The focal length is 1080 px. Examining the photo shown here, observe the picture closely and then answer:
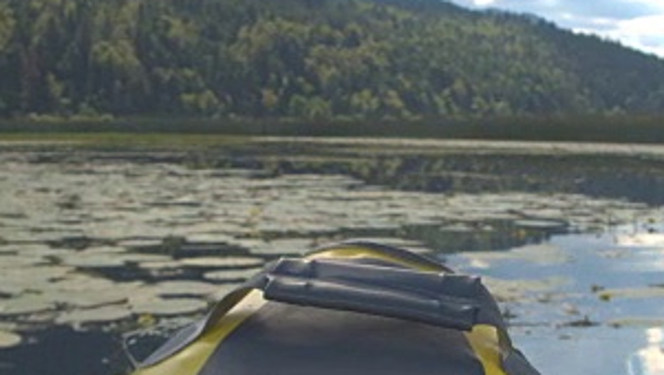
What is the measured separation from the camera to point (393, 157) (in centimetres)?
2005

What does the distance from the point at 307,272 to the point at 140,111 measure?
5144 cm

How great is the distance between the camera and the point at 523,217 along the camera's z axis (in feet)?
29.8

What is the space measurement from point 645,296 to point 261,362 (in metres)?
4.30

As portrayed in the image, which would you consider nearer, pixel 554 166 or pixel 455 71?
pixel 554 166

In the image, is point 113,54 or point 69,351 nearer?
point 69,351

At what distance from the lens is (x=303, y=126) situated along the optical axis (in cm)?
4164

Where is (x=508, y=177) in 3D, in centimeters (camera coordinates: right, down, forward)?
(240, -13, 1463)

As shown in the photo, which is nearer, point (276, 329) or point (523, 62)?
point (276, 329)

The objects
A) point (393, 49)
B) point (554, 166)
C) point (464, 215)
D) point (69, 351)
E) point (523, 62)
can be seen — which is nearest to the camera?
point (69, 351)

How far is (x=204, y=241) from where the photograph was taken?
7123mm

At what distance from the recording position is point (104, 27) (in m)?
55.7

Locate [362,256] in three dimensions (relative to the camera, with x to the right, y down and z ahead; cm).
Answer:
(6, 14, 222)

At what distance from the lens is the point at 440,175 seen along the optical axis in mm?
14858

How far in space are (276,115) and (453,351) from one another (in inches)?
2168

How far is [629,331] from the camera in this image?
15.2 ft

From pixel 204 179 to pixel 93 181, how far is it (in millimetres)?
1452

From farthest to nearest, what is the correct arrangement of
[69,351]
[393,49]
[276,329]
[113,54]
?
[393,49]
[113,54]
[69,351]
[276,329]

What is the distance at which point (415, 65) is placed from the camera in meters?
66.4

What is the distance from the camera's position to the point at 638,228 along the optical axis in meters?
8.58

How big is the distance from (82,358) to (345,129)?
3511 centimetres

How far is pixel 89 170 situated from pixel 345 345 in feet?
43.1

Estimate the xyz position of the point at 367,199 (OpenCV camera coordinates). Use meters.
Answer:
(0.34, 0.12, 10.23)
